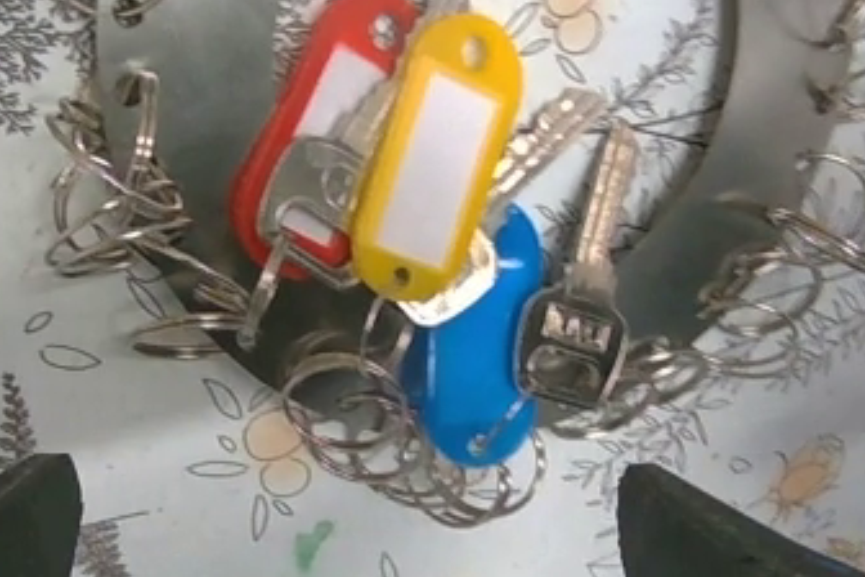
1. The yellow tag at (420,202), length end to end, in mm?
It's about 48 millimeters long.
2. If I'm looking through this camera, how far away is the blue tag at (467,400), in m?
That's 0.180 meters.
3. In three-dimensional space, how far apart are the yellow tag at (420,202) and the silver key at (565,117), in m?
roughly 0.035 meters
